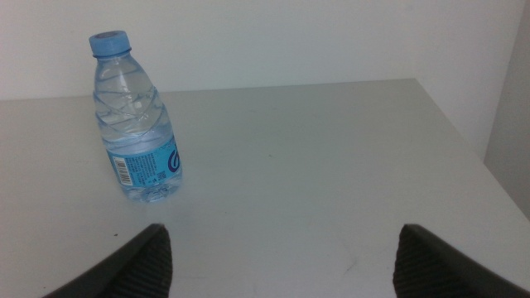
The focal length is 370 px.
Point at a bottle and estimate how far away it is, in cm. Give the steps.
Position in the image: (131, 112)
Edges: (103, 33), (159, 198)
Size in pixels = √((159 - 103)² + (198 - 33)²) = 174 px
Physical size ≈ 16.5 cm
Depth = focal length × physical size / size in pixels = 370 × 16.5 / 174 = 35.1 cm
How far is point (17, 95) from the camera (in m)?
0.643
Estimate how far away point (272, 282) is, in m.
0.286
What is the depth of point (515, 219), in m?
0.325
